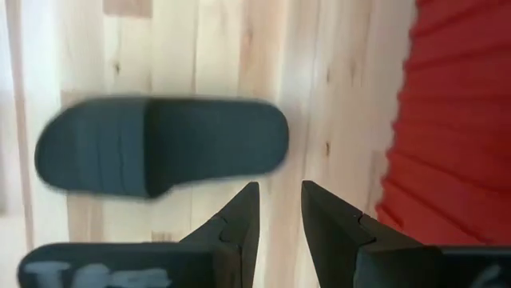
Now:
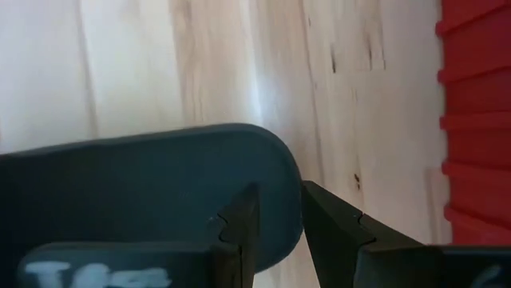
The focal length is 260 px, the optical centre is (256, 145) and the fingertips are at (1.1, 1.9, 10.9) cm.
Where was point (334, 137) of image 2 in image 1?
[319, 117]
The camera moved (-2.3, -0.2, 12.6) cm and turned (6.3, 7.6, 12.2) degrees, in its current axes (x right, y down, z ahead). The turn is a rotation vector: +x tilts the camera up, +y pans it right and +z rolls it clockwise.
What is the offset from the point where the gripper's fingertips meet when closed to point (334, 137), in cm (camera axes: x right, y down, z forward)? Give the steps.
In image 1: (319, 117)
Lens distortion: small
Without the rotation = (319, 117) rotated by (-6.3, -7.6, -12.2) degrees = (279, 137)
Shift in x = 279 - 334 = -55 px
Pixels from centre = 279 - 256 = 23 px
Depth = (focal length · move right - pixels from centre · move ahead) / shift = (260 · (-2.3) - 23 · 12.6) / (-55) = (-598 - 289.8) / (-55) = -887.8 / (-55) = 16.1 cm
Right of the camera = (x - centre x) · depth / focal length = (334 - 256) · 16.1 / 260 = 4.8 cm
Down from the camera = (y - centre y) · depth / focal length = (137 - 145) · 16.1 / 260 = -0.5 cm
Offset = (right, down, depth) - fingertips = (4.8, -0.5, 16.1) - (1.1, 1.9, 10.9) = (3.7, -2.4, 5.2) cm
Would closing now pinch that exact spot? no
